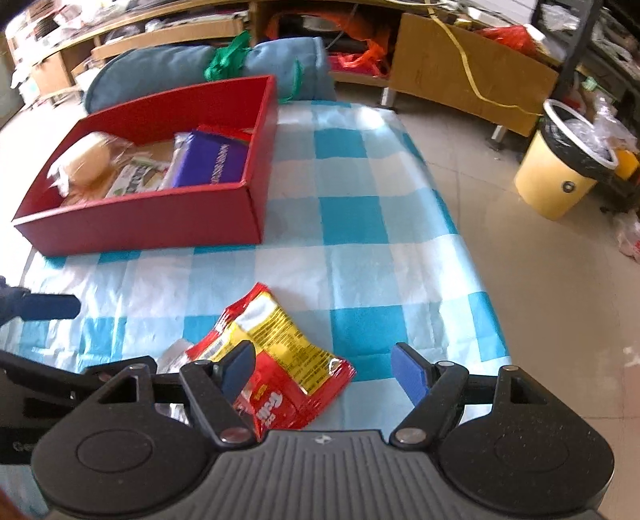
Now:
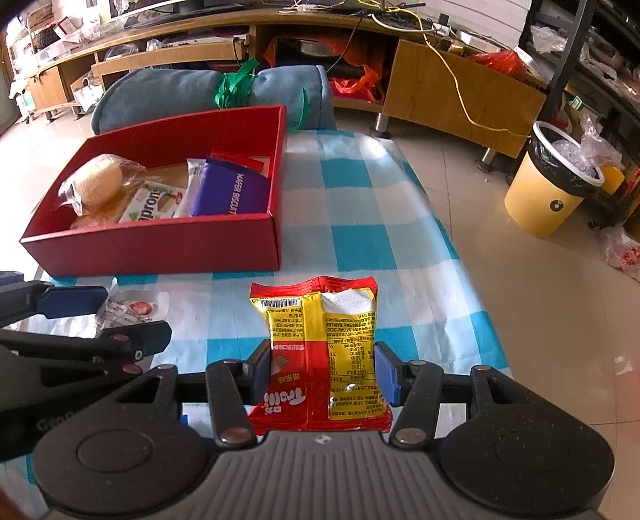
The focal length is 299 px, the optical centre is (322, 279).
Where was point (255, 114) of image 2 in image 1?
[242, 85]
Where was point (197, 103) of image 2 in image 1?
[188, 79]
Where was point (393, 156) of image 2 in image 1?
[392, 126]
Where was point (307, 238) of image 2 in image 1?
[293, 210]
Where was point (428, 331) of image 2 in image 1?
[420, 312]
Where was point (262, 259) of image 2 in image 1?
[241, 231]
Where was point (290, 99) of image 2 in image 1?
[284, 70]
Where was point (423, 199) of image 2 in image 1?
[420, 170]
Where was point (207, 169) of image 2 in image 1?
[191, 141]
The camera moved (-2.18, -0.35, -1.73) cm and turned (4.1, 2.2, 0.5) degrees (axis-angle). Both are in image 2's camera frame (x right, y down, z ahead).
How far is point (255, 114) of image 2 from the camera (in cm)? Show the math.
Same point in image 1: (242, 85)
Lens distortion: too large to triangulate
Estimated depth ≈ 29.5 cm
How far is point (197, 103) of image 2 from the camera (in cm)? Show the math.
Same point in image 1: (188, 79)
Lens distortion: too large to triangulate
Estimated depth ≈ 32.8 cm
